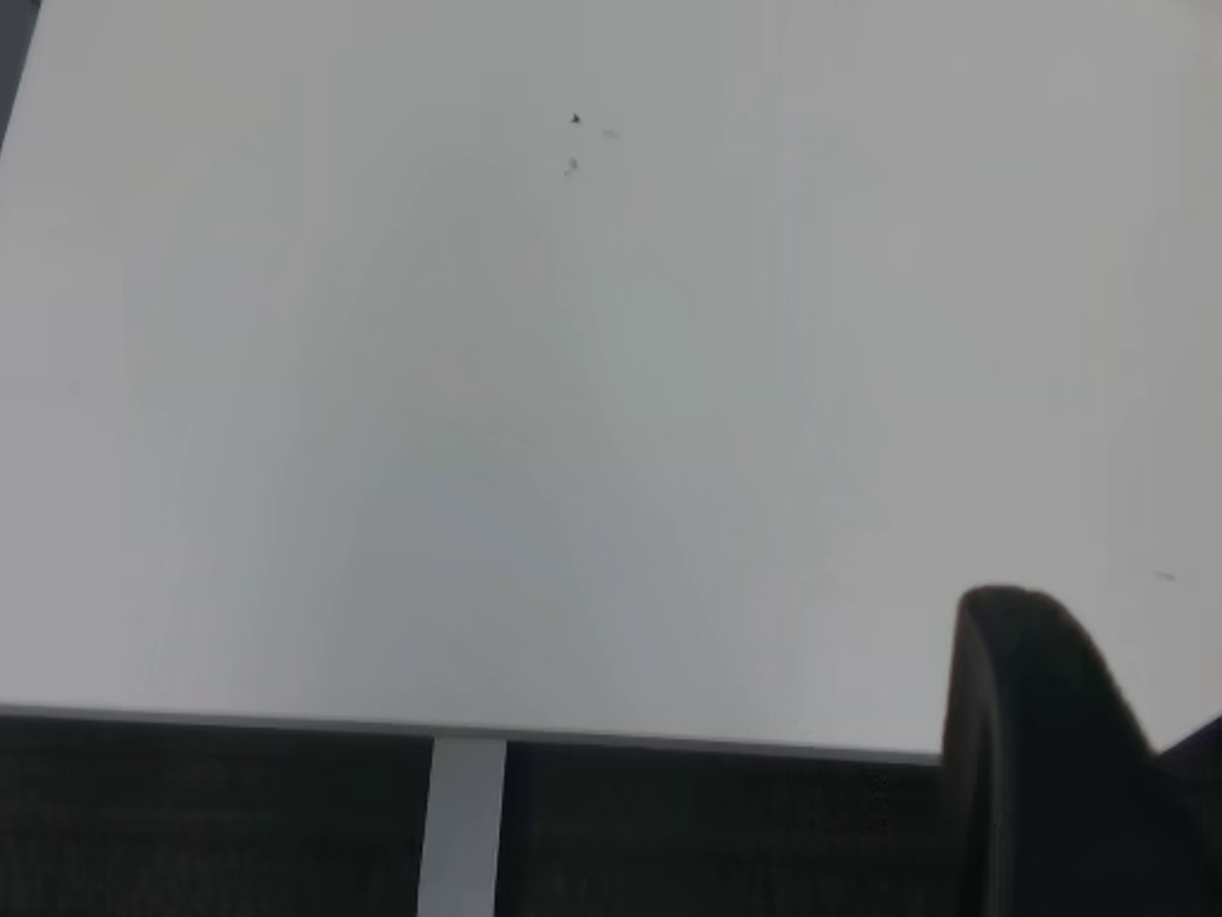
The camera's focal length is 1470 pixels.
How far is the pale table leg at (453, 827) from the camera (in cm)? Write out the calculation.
Real size ≈ 5.7 cm
Edges: (426, 825), (498, 831)
Apparent size = sqrt((498 - 426)^2 + (831 - 825)^2) = 72 px
Distance from the camera = focal length * real size / apparent size = 1470 * 5.7 / 72 = 116.4 cm
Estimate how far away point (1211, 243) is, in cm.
54.1
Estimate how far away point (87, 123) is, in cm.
56.5
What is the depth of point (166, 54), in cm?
58.0
